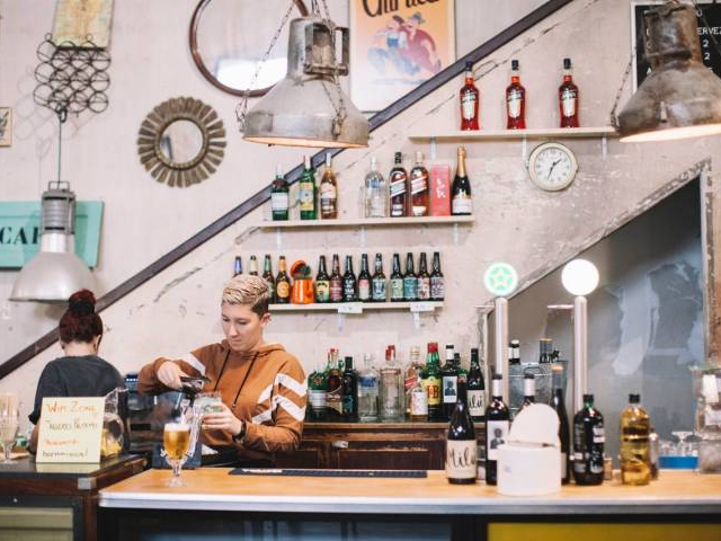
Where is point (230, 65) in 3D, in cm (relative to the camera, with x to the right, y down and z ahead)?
(-84, -131, 603)

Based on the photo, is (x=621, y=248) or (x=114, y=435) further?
(x=621, y=248)

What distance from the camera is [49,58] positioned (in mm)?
6155

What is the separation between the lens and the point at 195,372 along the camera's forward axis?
383cm

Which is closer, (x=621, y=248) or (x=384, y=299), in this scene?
(x=384, y=299)

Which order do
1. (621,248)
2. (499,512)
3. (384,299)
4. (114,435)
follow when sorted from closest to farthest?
(499,512), (114,435), (384,299), (621,248)

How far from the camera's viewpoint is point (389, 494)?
271cm

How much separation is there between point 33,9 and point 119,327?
2.25 m

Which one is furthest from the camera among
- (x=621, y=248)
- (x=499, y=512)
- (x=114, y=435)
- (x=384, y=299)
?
(x=621, y=248)

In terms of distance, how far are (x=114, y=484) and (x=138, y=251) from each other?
10.6 ft

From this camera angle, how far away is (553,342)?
643 centimetres

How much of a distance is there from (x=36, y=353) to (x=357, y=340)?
1968 millimetres

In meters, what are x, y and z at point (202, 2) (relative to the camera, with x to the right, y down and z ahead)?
(-1.02, -1.73, 6.05)

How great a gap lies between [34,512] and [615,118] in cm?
225

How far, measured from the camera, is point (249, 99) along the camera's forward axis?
608cm

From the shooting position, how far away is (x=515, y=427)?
2.74m

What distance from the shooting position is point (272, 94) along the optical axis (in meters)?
3.16

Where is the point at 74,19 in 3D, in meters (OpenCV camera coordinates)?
(-1.85, -1.63, 6.09)

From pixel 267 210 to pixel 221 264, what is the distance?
416 mm

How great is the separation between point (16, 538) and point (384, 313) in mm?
2868

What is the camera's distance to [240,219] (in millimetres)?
5467

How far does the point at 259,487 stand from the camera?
9.34ft

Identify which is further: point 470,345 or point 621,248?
point 621,248
